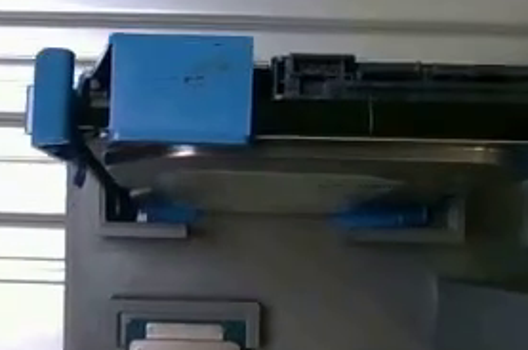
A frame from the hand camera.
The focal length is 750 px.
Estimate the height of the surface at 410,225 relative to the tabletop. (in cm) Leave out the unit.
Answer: 3
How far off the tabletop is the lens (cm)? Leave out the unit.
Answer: 29
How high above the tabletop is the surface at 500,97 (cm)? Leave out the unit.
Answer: 15
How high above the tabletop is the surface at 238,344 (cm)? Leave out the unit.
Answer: 2
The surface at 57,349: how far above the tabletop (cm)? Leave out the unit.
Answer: 0
